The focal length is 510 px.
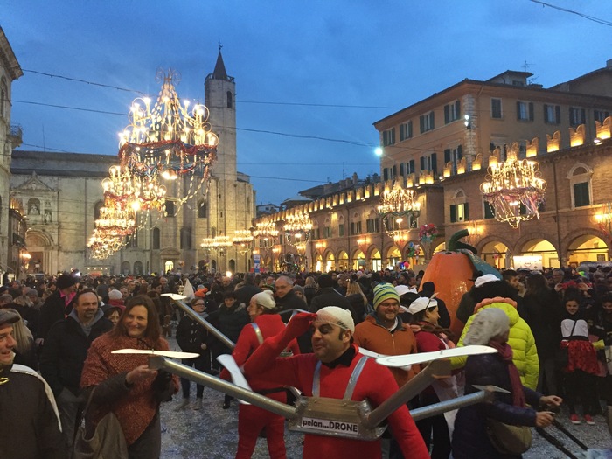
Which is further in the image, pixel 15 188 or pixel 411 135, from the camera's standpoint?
pixel 15 188

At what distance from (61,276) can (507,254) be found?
24848 mm

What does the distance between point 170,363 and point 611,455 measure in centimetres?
204

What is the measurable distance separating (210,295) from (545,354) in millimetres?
8226

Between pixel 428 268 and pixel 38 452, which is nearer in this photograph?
pixel 38 452

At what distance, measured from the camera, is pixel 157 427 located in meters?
3.35

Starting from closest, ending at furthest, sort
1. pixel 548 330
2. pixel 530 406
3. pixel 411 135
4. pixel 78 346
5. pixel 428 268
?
pixel 530 406
pixel 78 346
pixel 548 330
pixel 428 268
pixel 411 135

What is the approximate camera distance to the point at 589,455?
2.40m

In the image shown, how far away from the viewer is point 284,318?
5.83 metres

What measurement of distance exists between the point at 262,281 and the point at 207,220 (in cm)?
4692

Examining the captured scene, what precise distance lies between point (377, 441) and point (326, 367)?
432mm

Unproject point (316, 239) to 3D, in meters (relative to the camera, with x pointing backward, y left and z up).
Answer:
(-45.47, -0.98, -0.94)

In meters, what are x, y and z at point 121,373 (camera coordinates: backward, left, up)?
(-3.02, 1.10, -0.86)

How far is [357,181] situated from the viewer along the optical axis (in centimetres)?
5009

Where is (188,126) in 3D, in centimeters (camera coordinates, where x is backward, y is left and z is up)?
(-1408, 328, 288)

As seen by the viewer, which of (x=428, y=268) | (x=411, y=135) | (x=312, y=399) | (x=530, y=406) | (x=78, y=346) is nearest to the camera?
(x=312, y=399)

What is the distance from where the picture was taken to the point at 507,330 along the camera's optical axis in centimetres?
304

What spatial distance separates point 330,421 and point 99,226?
94.5 feet

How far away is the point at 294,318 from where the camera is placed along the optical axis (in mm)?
2506

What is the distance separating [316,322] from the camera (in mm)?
2484

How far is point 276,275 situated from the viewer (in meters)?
16.9

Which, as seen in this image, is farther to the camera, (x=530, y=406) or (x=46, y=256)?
(x=46, y=256)

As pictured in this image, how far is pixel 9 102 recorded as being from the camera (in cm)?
2983
